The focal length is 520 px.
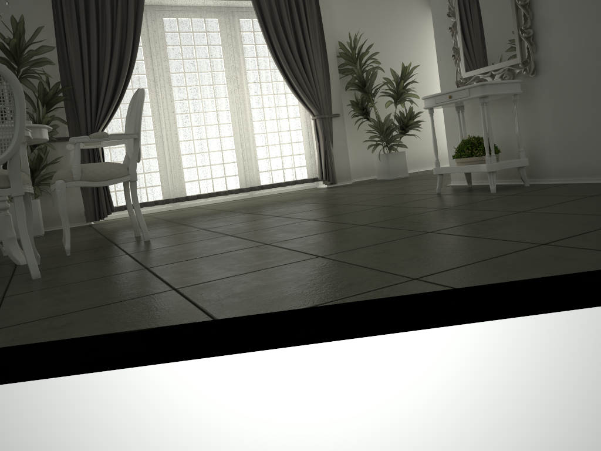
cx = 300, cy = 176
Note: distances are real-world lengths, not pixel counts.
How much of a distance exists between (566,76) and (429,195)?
4.26 ft

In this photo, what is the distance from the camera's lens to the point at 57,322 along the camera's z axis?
1.63 m

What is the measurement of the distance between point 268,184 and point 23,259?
12.0 feet

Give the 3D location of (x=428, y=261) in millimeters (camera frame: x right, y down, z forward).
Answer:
(453, 300, 1830)

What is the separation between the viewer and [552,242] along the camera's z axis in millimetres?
1880

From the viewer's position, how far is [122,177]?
11.2 feet

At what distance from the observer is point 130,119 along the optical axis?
3843 mm

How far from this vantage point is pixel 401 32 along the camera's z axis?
316 inches

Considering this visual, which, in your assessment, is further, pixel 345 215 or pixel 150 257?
pixel 345 215

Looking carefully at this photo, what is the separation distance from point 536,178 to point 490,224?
73.5 inches

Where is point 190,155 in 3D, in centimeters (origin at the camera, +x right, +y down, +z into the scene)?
(-130, -25, 611)

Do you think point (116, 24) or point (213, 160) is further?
point (213, 160)

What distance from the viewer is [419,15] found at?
26.9 feet

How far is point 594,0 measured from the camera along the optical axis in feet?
11.3

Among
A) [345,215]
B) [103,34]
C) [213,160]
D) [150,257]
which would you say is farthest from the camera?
[213,160]

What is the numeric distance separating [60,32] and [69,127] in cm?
100

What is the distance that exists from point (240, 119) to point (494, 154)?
136 inches

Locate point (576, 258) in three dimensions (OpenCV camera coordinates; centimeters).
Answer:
(86, 26, 162)

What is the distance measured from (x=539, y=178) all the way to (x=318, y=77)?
342 cm

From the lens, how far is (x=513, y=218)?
253cm

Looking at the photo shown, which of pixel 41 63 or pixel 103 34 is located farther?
pixel 103 34

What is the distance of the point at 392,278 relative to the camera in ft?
5.43

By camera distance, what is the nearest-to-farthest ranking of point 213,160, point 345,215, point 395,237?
point 395,237 → point 345,215 → point 213,160
